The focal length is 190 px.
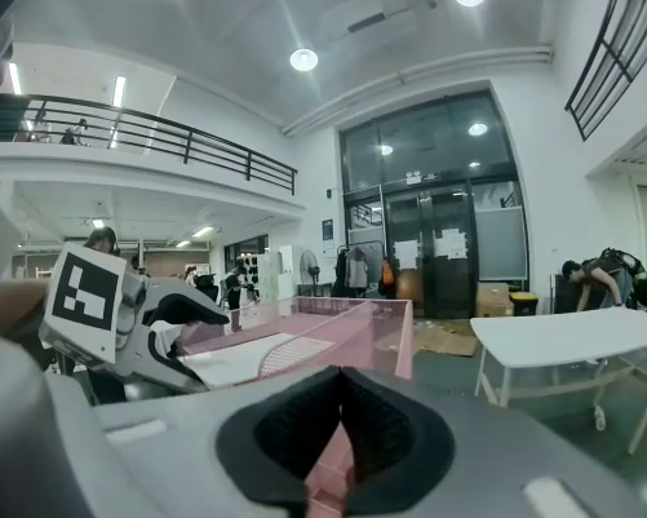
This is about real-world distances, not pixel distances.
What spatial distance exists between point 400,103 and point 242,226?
16.930 feet

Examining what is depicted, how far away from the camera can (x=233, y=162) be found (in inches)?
135.30

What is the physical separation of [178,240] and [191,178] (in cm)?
404.6

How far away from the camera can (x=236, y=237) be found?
636.6cm

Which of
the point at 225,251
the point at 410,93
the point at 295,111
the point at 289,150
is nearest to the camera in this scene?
the point at 410,93

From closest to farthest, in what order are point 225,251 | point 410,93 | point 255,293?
point 410,93
point 255,293
point 225,251

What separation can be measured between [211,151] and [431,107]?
4.515 meters

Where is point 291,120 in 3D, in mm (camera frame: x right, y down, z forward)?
(-888, -3577, 4501)

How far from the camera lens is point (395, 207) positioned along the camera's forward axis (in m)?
3.649

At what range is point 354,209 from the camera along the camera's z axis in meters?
4.292

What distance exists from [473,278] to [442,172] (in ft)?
6.651

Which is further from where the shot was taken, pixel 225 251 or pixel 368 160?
pixel 225 251

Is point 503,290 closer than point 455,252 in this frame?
Yes

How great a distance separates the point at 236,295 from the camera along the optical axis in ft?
13.951

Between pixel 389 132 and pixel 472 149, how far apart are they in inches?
70.42

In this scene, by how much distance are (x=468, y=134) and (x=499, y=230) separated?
1.945 metres

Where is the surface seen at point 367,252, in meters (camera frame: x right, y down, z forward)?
(0.891, -0.136, 3.887)

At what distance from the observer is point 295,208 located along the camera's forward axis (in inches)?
180.93

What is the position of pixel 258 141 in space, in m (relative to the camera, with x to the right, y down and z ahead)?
(-1.519, -2.708, 4.089)

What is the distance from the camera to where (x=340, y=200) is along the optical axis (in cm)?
426.4

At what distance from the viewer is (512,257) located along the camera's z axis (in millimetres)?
2442

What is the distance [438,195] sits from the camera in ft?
10.364

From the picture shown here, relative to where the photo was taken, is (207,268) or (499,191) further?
(207,268)
